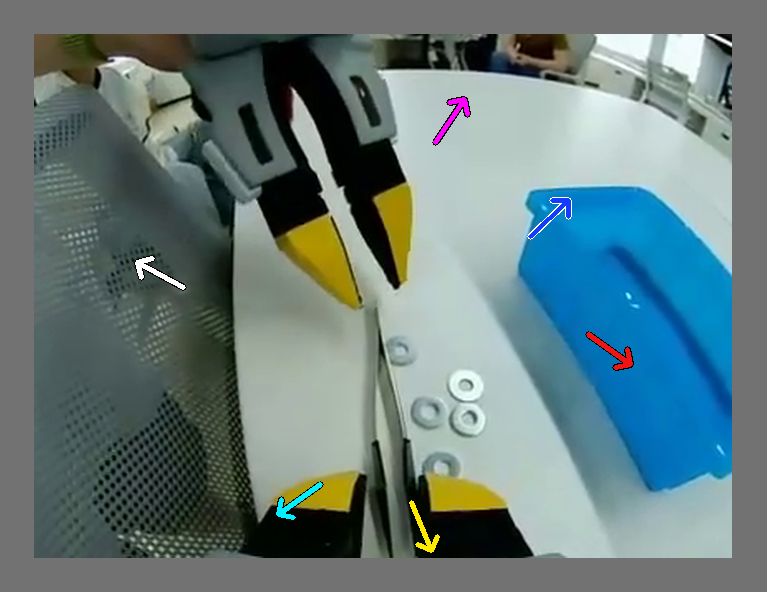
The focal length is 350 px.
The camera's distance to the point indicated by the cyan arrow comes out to 7.2 cm.
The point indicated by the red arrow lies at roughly 12.4 cm from the camera.
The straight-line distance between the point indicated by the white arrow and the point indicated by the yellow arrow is 17.9 cm.
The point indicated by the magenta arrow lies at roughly 45.6 cm from the camera.
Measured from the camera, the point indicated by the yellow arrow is 6.1 cm away.
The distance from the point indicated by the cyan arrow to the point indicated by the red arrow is 14.6 cm.
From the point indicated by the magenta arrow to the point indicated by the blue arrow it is 36.8 cm.
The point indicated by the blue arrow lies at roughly 17.7 cm from the camera.
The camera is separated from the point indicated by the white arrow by 14.9 cm.
